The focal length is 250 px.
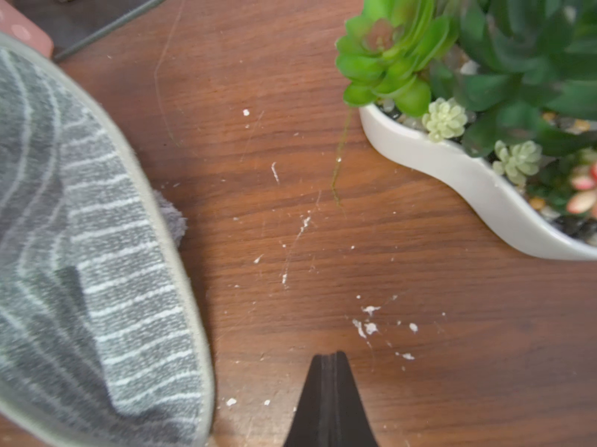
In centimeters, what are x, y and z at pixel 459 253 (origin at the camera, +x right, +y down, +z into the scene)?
(9.3, 1.6, 13.8)

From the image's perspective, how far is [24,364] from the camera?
0.521 ft

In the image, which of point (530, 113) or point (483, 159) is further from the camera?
point (483, 159)

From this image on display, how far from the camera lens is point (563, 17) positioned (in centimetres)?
7.1

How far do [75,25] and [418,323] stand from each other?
37.3 centimetres

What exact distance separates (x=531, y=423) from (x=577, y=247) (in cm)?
8.5

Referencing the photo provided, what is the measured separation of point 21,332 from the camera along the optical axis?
16.6 centimetres

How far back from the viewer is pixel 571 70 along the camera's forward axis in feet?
0.25

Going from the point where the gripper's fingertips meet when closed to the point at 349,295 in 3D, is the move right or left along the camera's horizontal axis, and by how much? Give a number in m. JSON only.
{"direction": "right", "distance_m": 0.023}

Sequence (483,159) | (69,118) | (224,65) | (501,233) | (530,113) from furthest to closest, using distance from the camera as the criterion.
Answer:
(224,65), (69,118), (501,233), (483,159), (530,113)

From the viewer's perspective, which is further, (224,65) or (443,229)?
(224,65)

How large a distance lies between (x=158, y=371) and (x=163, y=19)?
26.4cm

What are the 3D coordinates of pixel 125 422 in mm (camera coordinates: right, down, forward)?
(-99, 107, 152)

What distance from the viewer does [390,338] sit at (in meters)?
0.14

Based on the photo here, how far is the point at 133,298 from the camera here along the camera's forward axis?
153mm

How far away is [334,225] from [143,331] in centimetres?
12.7

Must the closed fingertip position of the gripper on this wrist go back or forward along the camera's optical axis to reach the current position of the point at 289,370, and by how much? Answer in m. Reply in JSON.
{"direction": "forward", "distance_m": 0.053}

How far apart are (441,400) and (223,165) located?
0.19 metres

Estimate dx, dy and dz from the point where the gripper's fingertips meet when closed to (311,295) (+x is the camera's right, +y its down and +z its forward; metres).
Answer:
(0.000, -0.010, 0.059)

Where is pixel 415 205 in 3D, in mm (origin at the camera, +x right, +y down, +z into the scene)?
(72, -10, 149)

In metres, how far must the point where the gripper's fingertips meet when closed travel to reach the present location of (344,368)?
0.02

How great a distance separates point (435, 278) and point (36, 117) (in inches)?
9.72

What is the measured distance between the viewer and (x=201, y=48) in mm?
216

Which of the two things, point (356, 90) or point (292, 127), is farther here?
point (292, 127)

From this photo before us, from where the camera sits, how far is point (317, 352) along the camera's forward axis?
0.15 metres

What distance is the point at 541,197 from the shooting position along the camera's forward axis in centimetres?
9.6

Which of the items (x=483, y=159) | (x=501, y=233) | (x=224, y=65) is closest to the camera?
(x=483, y=159)
